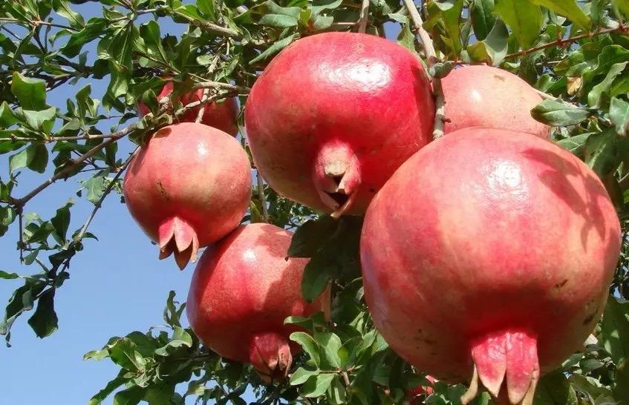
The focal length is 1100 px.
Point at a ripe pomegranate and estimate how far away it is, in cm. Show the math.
Position in the image: (337, 119)
Opposite edges: (261, 172), (419, 61)
Apparent size = √((419 - 261)² + (172 - 61)²) = 193 px
Real size ≈ 9.0 cm
Depth = focal length · real size / apparent size = 1100 · 9.0 / 193 = 51.3 cm
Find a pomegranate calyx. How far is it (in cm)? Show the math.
Position in the image: (337, 176)
Opposite edges: (335, 141), (339, 216)
Apparent size = √((339 - 335)² + (216 - 141)²) = 75 px
Real size ≈ 3.5 cm
Depth = focal length · real size / apparent size = 1100 · 3.5 / 75 = 51.3 cm
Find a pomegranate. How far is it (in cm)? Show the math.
Position in the image: (489, 259)
Opposite edges: (438, 377), (540, 139)
Apparent size = √((540 - 438)² + (377 - 139)²) = 259 px
Real size ≈ 10.4 cm
Depth = focal length · real size / apparent size = 1100 · 10.4 / 259 = 44.2 cm
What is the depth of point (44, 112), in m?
0.706
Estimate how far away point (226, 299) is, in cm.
69.4
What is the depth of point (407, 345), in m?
0.459
